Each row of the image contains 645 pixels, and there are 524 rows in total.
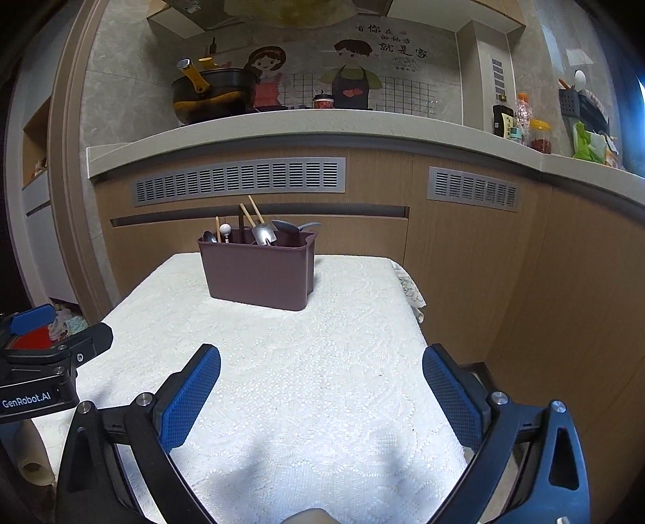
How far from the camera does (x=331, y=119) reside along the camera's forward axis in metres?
0.439

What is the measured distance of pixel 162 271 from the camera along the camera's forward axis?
1.640ft

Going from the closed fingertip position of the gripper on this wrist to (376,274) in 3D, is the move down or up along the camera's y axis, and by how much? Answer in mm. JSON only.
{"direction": "up", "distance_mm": 35}

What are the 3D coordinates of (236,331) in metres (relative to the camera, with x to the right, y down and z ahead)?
(-0.120, 0.082, 0.335)

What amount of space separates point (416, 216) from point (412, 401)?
0.434 m

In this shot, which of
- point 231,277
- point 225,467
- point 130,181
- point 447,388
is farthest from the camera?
point 130,181

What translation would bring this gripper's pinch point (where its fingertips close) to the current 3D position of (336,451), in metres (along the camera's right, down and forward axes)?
(0.013, 0.123, 0.052)

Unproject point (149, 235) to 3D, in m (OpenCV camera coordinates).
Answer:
(-0.498, -0.111, 0.593)

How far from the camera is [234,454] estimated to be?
0.171 m

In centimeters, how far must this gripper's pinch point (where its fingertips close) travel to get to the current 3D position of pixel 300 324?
22.9

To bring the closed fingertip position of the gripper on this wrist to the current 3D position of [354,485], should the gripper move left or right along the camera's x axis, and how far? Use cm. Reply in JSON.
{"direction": "right", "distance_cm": 2.6}

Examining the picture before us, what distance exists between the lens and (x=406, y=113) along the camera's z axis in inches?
34.94

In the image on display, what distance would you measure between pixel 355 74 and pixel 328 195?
0.762 m

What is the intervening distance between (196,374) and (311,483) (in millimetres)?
156

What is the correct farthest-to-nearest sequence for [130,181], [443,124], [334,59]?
[334,59], [130,181], [443,124]

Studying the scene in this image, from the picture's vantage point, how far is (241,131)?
45.4 cm

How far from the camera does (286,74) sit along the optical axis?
32.78 inches

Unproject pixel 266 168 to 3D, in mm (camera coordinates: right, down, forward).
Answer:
(-122, -236, 512)

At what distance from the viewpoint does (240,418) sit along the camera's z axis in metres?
0.209

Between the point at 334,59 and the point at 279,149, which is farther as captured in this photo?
the point at 334,59

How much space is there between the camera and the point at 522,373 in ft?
1.748

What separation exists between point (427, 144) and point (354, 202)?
223mm

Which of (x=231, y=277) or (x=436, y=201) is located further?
(x=436, y=201)

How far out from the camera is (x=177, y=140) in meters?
0.458

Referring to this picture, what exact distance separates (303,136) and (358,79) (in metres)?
0.682

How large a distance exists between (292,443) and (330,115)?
1.775 ft

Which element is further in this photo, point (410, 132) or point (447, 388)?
point (410, 132)
